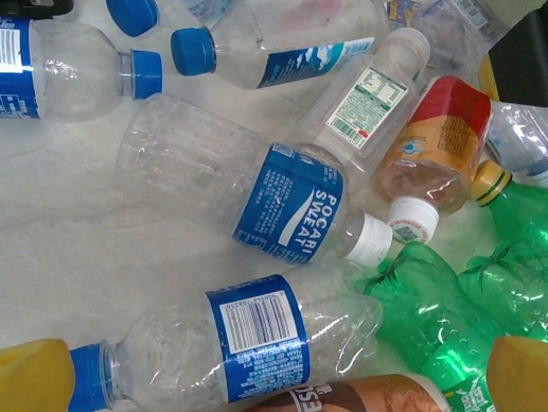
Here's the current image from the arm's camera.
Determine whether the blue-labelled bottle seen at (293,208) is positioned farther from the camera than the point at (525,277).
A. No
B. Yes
A
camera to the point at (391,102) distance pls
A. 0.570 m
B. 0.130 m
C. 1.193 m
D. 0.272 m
D
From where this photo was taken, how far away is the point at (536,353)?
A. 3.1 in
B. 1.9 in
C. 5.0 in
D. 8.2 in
A
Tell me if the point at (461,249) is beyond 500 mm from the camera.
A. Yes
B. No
B
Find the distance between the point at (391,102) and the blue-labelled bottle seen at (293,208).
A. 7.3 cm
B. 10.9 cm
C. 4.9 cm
B
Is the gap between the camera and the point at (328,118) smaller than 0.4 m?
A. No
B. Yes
B
